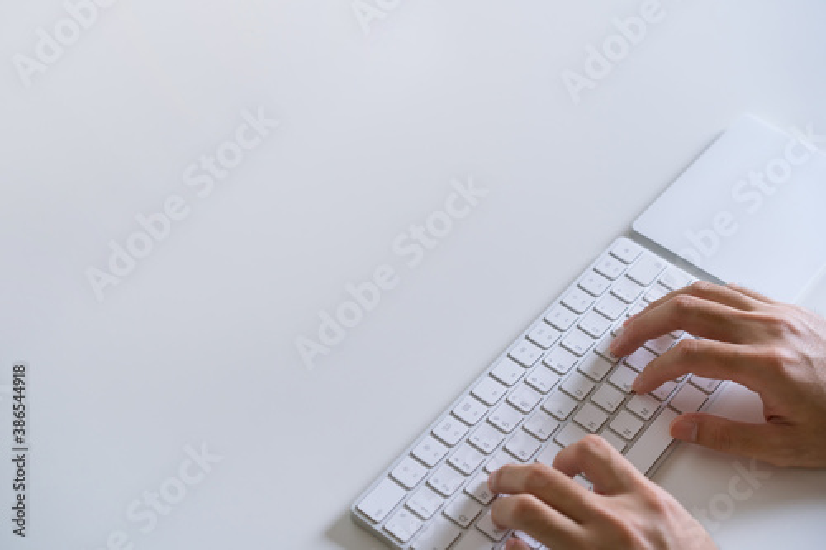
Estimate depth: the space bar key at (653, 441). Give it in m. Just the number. 1.139
